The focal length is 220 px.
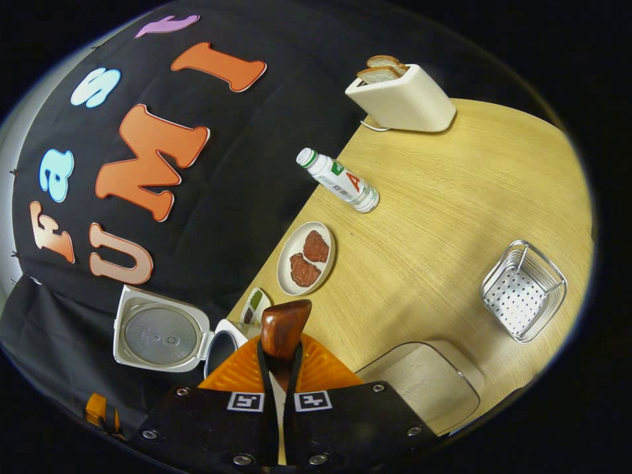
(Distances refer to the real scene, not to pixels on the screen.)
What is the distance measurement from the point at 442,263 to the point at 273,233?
598 millimetres

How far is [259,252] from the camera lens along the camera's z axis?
78.1cm

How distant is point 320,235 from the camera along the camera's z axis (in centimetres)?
53.9

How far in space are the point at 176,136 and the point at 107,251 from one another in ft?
1.880

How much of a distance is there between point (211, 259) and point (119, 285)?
0.499 meters

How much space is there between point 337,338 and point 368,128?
64.5 cm

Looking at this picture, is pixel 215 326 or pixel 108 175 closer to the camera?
pixel 108 175

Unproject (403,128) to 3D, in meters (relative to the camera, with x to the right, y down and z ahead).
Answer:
(0.221, -0.284, 0.406)

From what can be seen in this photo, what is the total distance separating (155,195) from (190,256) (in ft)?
0.963

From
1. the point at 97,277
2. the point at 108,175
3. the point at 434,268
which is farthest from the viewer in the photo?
the point at 97,277

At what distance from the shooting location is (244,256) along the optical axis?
0.766 metres

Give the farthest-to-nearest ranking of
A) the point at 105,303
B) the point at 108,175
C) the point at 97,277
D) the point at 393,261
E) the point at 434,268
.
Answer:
1. the point at 105,303
2. the point at 97,277
3. the point at 108,175
4. the point at 393,261
5. the point at 434,268

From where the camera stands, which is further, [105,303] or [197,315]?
[105,303]

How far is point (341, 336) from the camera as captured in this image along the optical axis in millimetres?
366

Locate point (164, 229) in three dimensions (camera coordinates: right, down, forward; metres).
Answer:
(-0.514, -0.033, 0.585)

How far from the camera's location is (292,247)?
61.2cm

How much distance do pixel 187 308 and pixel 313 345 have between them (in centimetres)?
40.4

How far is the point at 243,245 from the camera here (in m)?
0.743

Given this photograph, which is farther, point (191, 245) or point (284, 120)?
point (191, 245)

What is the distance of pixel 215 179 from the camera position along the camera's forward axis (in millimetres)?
580

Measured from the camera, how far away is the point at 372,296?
0.360 meters

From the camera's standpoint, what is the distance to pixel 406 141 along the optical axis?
1.403ft

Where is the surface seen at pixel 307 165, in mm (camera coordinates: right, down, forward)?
(-12, -143, 353)
